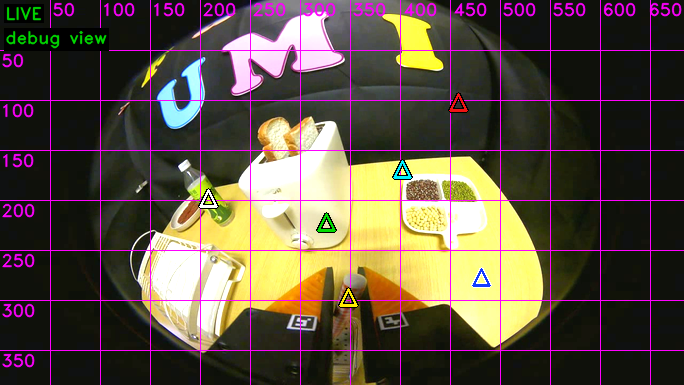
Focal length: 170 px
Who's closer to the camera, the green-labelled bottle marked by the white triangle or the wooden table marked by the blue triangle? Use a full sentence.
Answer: Of the green-labelled bottle marked by the white triangle and the wooden table marked by the blue triangle, the camera is closer to the wooden table.
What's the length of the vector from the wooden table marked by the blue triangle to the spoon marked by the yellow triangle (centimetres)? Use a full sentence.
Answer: The segment joining the wooden table marked by the blue triangle and the spoon marked by the yellow triangle has a length of 21.3 centimeters.
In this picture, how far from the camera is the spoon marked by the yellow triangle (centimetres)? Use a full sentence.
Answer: The distance from the camera to the spoon marked by the yellow triangle is 9.5 centimeters.
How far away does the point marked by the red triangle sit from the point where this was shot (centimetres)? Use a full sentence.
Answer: In this image, the depth of the point marked by the red triangle is roughly 40.8 centimeters.
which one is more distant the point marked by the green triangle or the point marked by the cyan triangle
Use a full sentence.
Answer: Of the point marked by the green triangle and the point marked by the cyan triangle, the one farther from the camera is the point marked by the cyan triangle.
